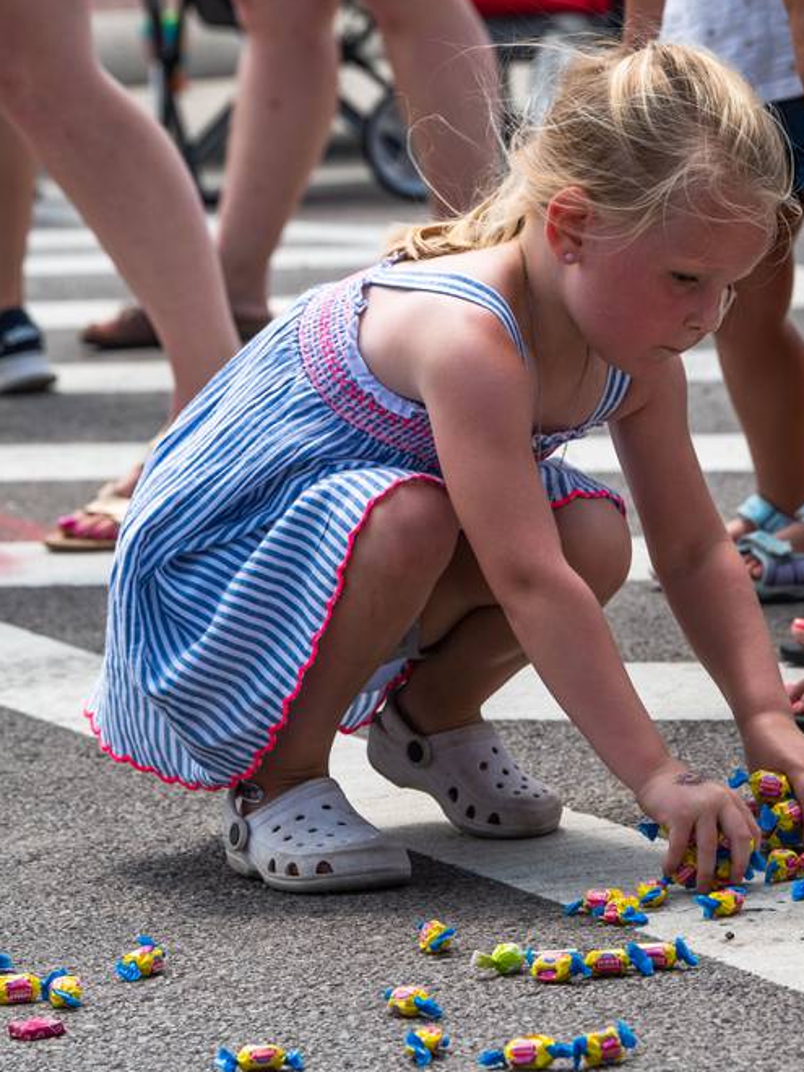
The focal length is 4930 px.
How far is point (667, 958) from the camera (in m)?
4.431
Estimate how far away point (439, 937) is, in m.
4.587
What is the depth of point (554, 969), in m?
4.385
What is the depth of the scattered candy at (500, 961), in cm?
443.9
